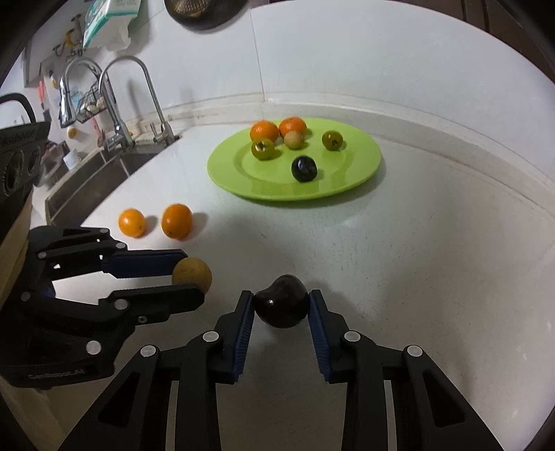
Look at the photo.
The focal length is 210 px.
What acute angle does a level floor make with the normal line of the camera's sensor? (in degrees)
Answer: 46 degrees
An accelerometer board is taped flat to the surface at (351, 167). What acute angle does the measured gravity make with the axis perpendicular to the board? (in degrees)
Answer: 18 degrees
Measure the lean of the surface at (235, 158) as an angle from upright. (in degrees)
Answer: 67 degrees
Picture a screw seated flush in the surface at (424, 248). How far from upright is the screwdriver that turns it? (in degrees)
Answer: 0 degrees
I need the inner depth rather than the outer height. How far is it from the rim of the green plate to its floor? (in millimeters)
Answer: 16 mm
